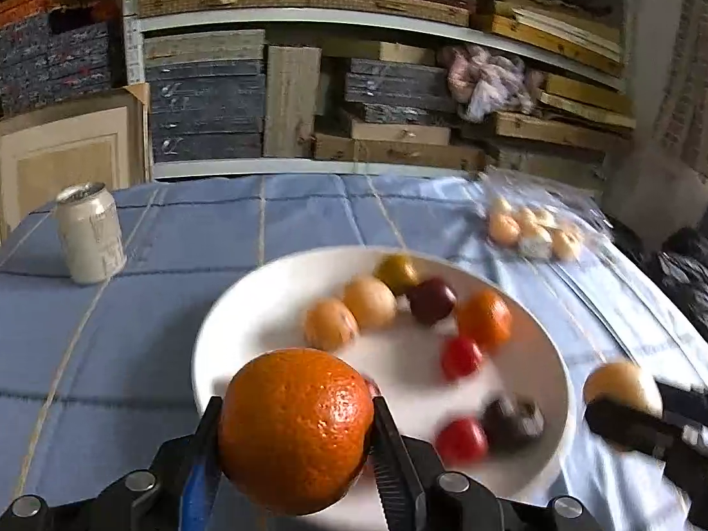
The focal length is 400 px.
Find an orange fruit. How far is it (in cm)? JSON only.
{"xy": [298, 413], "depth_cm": 9.3}
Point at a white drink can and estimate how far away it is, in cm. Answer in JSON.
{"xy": [87, 212], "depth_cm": 31.8}
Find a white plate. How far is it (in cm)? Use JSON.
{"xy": [258, 317], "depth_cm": 29.7}
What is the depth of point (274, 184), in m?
0.547
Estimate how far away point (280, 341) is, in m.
0.291
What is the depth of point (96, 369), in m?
0.270
